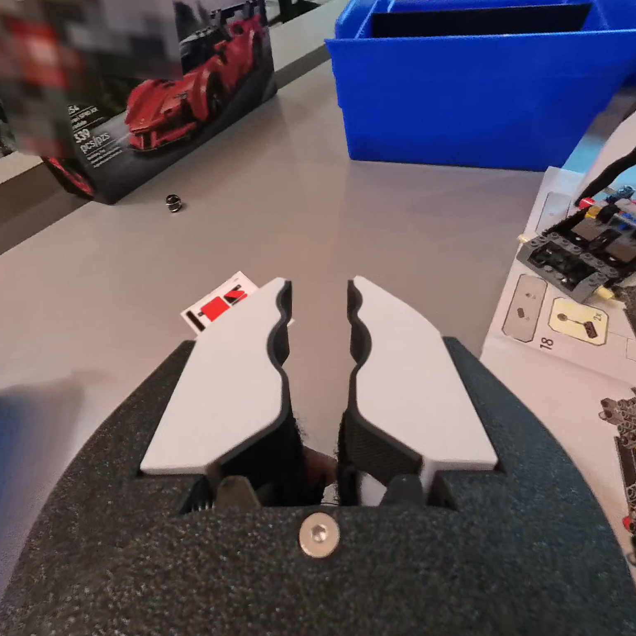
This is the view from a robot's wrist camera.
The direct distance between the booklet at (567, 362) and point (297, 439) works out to 15.5 cm.
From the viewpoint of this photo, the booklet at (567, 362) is 18.6 cm away.
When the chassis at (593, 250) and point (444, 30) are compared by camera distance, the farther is point (444, 30).
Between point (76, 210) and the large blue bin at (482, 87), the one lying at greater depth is point (76, 210).
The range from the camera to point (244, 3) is 33.1 cm.
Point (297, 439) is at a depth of 17.8 cm.
